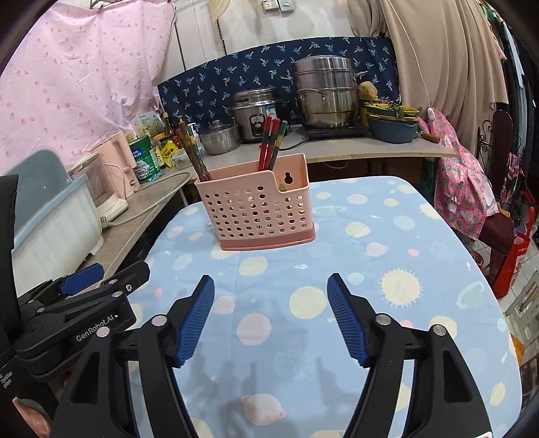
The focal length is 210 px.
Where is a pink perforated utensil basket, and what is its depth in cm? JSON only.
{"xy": [251, 215], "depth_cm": 35.1}
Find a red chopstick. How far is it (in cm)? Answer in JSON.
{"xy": [268, 119], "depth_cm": 25.6}
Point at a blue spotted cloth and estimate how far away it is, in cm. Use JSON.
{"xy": [272, 368], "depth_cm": 20.6}
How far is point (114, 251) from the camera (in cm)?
36.8
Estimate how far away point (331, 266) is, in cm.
31.7
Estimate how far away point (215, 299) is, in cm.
30.9
